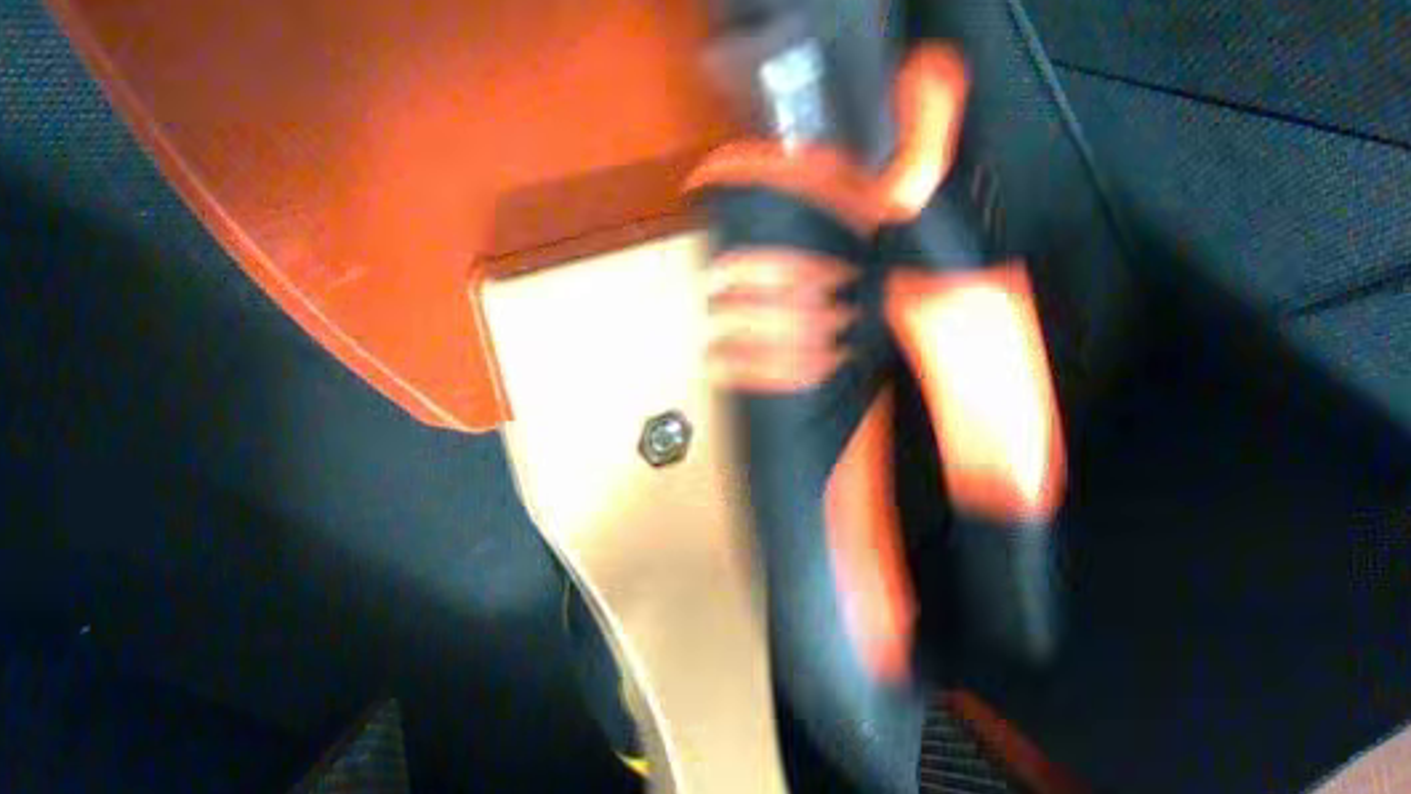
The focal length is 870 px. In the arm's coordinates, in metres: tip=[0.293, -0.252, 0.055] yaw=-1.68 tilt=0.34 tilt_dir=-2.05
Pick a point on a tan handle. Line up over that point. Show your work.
Tan handle: pixel (680, 566)
Spot straight below the gripper: (604, 595)
Error right in the picture ~ 0.011 m
Error up in the picture ~ 0.002 m
Picture right, in the arm's axes = (cos(yaw), sin(yaw)) = (cos(-1.68), sin(-1.68)) = (-0.109, -0.994)
Picture up, in the arm's axes = (-sin(yaw), cos(yaw)) = (0.994, -0.109)
Move = error right * picture right + error up * picture up = 0.011 * (-0.109, -0.994) + 0.002 * (0.994, -0.109) = (0.001, -0.011) m
New position = tip + move = (0.293, -0.252) + (0.001, -0.011) = (0.294, -0.263) m
Distance to move = sqrt(0.001**2 + (-0.011)**2) = 0.011 m
Lined up to begin with (within 0.02 m)? 0.011 < 0.02, so yes
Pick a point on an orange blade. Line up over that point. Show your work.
Orange blade: pixel (429, 139)
Spot straight below the gripper: (604, 595)
Error right in the picture ~ -0.013 m
Error up in the picture ~ 0.056 m
Picture right, in the arm's axes = (cos(yaw), sin(yaw)) = (cos(-1.68), sin(-1.68)) = (-0.109, -0.994)
Picture up, in the arm's axes = (-sin(yaw), cos(yaw)) = (0.994, -0.109)
Move = error right * picture right + error up * picture up = -0.013 * (-0.109, -0.994) + 0.056 * (0.994, -0.109) = (0.057, 0.007) m
New position = tip + move = (0.293, -0.252) + (0.057, 0.007) = (0.350, -0.245) m
Distance to move = sqrt(0.057**2 + 0.007**2) = 0.057 m
Lined up to begin with (within 0.02 m)? 0.057 >= 0.02, so no
